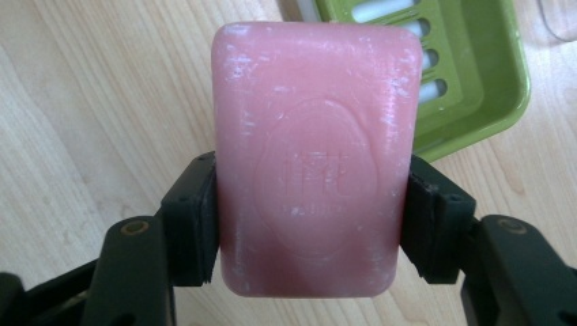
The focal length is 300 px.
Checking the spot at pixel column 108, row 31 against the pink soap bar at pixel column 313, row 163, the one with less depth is the pink soap bar at pixel column 313, row 163.
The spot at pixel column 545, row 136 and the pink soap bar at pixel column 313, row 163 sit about 210mm from each other.
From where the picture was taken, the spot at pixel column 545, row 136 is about 195mm away.
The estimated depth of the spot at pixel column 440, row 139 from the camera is 147mm.
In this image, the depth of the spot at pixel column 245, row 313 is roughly 165mm.
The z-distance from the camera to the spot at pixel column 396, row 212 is 72mm.
